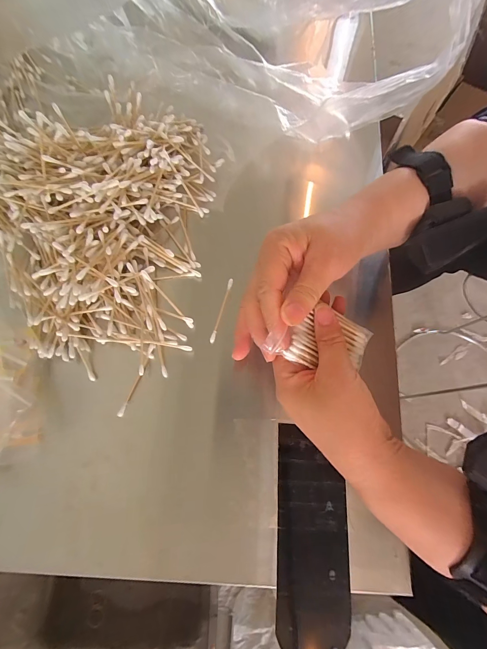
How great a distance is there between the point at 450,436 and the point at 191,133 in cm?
82.7

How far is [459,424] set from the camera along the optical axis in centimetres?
70.3

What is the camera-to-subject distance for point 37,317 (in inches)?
10.66

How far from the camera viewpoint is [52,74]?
15.35 inches

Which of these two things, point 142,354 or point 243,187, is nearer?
point 142,354

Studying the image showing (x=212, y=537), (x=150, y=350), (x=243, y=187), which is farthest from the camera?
(x=243, y=187)

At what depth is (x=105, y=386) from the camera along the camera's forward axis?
290 millimetres

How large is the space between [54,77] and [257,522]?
1.834ft

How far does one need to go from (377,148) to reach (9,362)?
1.513ft

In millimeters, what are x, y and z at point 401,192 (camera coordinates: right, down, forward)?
(132, -110, 245)

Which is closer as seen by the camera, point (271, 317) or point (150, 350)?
point (271, 317)

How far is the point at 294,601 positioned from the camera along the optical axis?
234 millimetres

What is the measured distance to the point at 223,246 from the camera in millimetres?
331

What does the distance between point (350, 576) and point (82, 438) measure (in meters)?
0.260

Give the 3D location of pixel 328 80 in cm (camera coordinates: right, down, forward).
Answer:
(11.4, -32.3, 39.4)

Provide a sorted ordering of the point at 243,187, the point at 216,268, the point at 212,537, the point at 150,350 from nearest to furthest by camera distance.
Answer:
the point at 212,537
the point at 150,350
the point at 216,268
the point at 243,187

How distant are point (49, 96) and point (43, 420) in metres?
0.381

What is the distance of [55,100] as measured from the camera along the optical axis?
0.373 meters

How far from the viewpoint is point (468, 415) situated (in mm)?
711

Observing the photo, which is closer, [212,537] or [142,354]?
[212,537]

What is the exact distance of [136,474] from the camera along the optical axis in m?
0.262

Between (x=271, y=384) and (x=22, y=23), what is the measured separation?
66.1 cm

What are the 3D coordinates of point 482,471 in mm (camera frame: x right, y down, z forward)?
(145, 89, 173)
